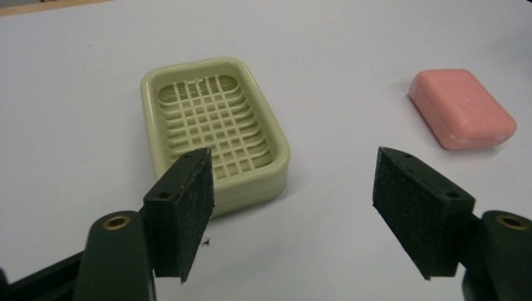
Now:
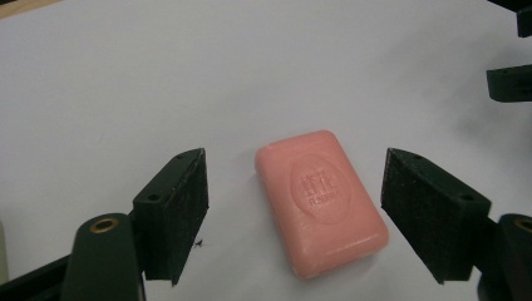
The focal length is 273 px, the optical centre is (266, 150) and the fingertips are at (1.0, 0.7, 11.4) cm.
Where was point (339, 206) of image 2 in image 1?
[482, 107]
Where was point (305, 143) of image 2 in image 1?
[452, 73]
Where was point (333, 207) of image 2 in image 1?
[478, 106]
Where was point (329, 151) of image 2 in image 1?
[468, 79]
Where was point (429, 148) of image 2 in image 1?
out of view
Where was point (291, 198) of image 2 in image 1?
[450, 98]
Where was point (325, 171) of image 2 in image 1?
[468, 89]
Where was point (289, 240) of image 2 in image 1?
[449, 119]
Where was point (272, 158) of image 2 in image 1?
[432, 77]
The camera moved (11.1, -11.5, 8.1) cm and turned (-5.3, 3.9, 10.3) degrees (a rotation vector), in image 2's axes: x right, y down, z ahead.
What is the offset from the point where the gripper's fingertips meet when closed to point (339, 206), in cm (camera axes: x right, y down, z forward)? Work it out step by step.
Match in image 1: (482, 107)
Lens distortion: small
Without the rotation = (482, 107) rotated by (5.3, -3.9, -10.3) degrees = (445, 48)
Disparity in y = 48 - 206 = -158 px
Pixels from centre = 48 - 150 = -102 px
Depth = (focal length * move down - pixels from centre * move ahead) / disparity = (273 * (-11.5) - (-102) * 8.1) / (-158) = (-3139.5 - (-826.2)) / (-158) = -2313.3 / (-158) = 14.6 cm
Right of the camera = (x - centre x) * depth / focal length = (339 - 266) * 14.6 / 273 = 3.9 cm
Down from the camera = (y - centre y) * depth / focal length = (206 - 150) * 14.6 / 273 = 3.0 cm
Offset = (right, down, depth) - fingertips = (3.9, 3.0, 14.6) - (1.0, 0.7, 11.4) = (2.9, 2.3, 3.2) cm
Between the fingers? no
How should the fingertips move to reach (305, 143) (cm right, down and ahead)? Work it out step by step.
Match in image 1: (452, 73)
Lens distortion: small
Without the rotation = (452, 73) rotated by (5.3, -3.9, -10.3) degrees = (413, 18)
Disparity in y = 18 - 143 = -125 px
Pixels from centre = 18 - 150 = -132 px
Depth = (focal length * move down - pixels from centre * move ahead) / disparity = (273 * (-11.5) - (-132) * 8.1) / (-125) = (-3139.5 - (-1069.2)) / (-125) = -2070.3 / (-125) = 16.6 cm
Right of the camera = (x - centre x) * depth / focal length = (305 - 266) * 16.6 / 273 = 2.4 cm
Down from the camera = (y - centre y) * depth / focal length = (143 - 150) * 16.6 / 273 = -0.4 cm
Offset = (right, down, depth) - fingertips = (2.4, -0.4, 16.6) - (1.0, 0.7, 11.4) = (1.4, -1.1, 5.2) cm
Between the fingers? no
